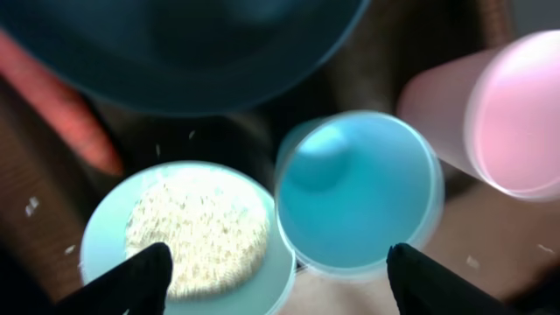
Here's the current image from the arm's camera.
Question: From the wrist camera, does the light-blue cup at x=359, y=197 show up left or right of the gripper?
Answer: right

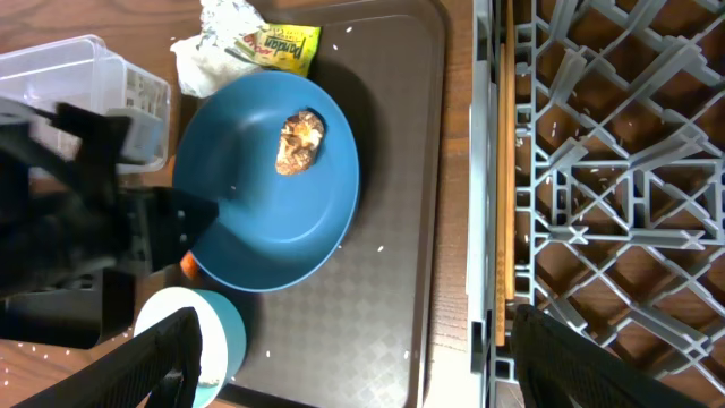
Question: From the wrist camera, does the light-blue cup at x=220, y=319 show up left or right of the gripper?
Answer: left

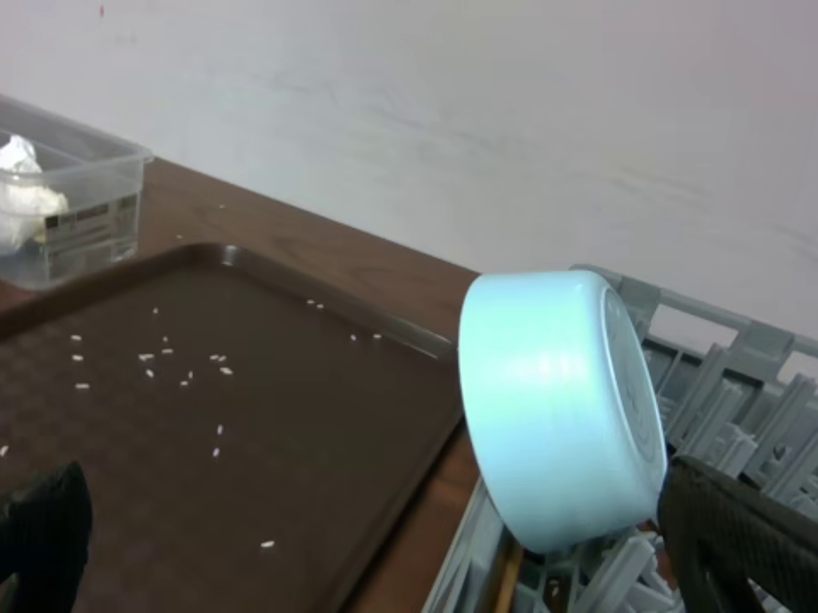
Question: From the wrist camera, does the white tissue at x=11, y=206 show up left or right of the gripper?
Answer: left

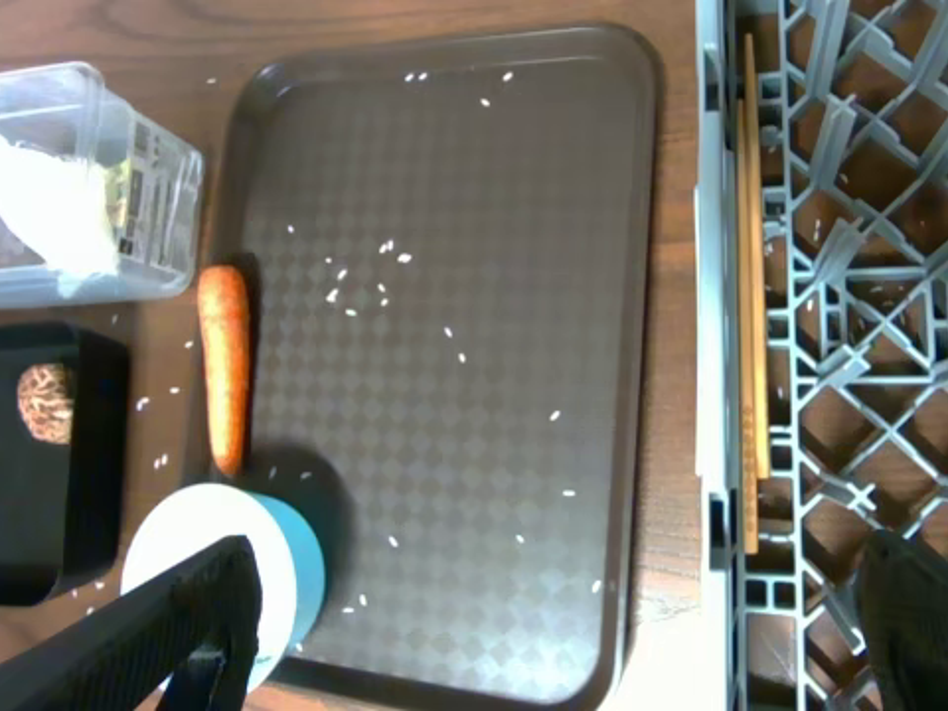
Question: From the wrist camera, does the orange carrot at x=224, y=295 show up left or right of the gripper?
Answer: left

